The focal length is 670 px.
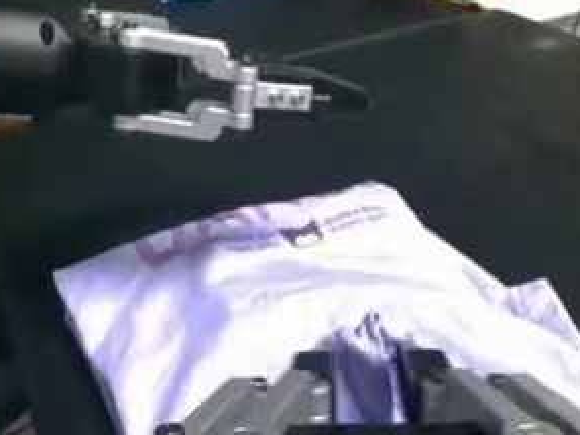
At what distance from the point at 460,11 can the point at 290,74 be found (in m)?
0.571

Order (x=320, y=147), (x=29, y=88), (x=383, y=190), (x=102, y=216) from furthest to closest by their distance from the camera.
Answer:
(x=320, y=147) > (x=102, y=216) > (x=383, y=190) > (x=29, y=88)

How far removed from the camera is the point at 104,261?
35.3cm

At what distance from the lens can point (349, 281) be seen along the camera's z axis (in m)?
0.320

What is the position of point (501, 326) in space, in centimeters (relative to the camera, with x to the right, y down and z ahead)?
(9.3, 4.7, 28.7)

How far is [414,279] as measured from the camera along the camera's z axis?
0.322 m

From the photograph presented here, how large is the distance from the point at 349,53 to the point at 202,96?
0.442 m

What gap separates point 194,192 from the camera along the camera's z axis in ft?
1.553

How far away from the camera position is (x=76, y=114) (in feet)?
1.953

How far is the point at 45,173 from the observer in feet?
1.668

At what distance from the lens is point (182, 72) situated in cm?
26.4

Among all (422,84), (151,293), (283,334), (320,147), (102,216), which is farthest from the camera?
(422,84)

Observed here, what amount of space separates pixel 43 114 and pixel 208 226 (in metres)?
0.121

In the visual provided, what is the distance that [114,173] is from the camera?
503mm

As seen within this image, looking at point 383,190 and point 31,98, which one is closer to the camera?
point 31,98

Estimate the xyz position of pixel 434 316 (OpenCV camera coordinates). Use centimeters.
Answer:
(6.4, 4.3, 29.1)

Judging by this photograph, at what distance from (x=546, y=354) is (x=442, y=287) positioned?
0.198 ft

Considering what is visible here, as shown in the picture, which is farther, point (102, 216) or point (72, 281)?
point (102, 216)

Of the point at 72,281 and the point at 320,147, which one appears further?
the point at 320,147

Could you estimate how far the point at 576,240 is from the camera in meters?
0.398

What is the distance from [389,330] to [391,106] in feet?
1.066

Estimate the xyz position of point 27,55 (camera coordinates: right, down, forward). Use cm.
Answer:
(-9.6, -5.9, 25.1)

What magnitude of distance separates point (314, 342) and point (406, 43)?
484mm
